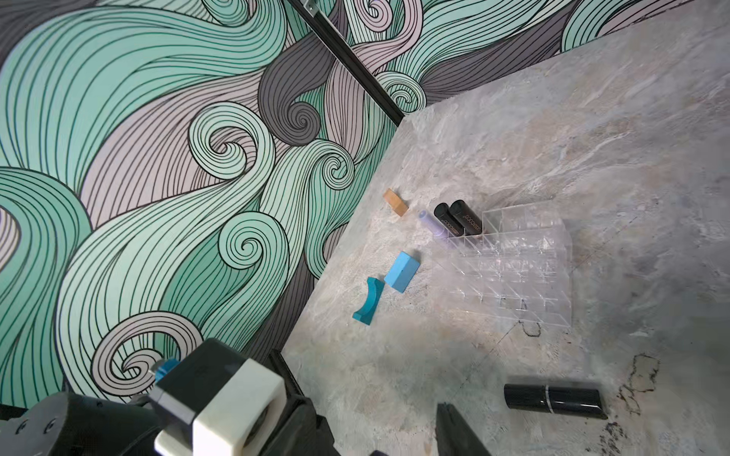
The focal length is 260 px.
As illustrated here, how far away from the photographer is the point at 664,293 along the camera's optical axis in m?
0.213

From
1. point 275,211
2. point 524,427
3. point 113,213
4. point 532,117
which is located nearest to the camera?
point 524,427

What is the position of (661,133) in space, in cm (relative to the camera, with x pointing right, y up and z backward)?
(29.4, 8.6, -25.8)

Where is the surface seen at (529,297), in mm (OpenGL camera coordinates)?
(173, -74, -280)

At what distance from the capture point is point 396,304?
0.409 meters

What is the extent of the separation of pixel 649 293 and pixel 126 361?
2.548ft

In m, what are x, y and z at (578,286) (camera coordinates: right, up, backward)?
(0.206, -0.058, -0.254)

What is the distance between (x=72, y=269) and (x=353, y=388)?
509 millimetres

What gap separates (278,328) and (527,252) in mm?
599

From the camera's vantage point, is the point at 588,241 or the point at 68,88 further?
the point at 68,88

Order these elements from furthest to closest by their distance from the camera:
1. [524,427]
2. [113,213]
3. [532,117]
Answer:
[113,213] → [532,117] → [524,427]

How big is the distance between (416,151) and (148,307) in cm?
61.4

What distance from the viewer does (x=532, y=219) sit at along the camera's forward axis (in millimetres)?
313

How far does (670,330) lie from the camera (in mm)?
203

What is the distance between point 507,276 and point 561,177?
130mm

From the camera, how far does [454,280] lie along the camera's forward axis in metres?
0.353

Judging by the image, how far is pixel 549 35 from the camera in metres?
0.429

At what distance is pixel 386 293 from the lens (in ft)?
1.433

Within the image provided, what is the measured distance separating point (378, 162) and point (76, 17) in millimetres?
644

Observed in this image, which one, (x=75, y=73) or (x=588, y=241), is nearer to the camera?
(x=588, y=241)

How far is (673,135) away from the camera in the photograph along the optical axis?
0.251 metres

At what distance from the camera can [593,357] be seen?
0.227 meters

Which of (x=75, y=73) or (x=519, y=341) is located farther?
(x=75, y=73)
